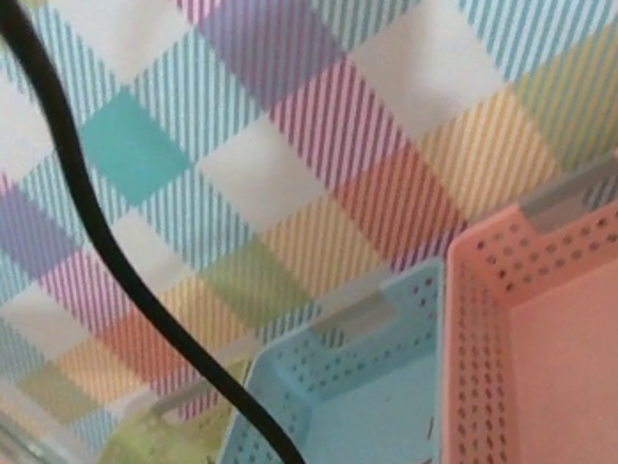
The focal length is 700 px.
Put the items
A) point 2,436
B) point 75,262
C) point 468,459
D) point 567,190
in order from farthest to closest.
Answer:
1. point 2,436
2. point 75,262
3. point 567,190
4. point 468,459

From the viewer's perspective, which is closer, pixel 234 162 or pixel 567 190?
pixel 567 190

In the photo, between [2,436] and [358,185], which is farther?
[2,436]

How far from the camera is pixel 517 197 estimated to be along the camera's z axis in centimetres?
57.9

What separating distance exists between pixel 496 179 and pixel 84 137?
368 mm

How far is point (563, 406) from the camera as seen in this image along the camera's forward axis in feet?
1.523

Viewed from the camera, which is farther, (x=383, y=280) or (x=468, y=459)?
(x=383, y=280)

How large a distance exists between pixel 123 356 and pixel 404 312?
36.7cm

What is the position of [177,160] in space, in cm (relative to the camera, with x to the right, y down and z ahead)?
(-11.8, -6.4, 63.6)

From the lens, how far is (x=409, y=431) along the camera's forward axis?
21.75 inches

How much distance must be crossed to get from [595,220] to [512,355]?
0.402ft

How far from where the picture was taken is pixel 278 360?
650 millimetres

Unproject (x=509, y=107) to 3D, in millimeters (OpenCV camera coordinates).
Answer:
(154, -95, 542)

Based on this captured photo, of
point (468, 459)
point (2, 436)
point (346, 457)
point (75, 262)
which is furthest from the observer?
point (2, 436)

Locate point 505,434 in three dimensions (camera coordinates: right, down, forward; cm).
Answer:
(13.2, 13.6, 45.5)

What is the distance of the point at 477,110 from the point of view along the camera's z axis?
1.798 ft

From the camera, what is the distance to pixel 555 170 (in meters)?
0.560

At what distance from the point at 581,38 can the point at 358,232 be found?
0.793 feet

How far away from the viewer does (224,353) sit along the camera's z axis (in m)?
0.758

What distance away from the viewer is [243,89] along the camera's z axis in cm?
58.4

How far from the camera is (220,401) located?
705 mm

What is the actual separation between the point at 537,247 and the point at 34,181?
47.3cm

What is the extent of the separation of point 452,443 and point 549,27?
11.91 inches
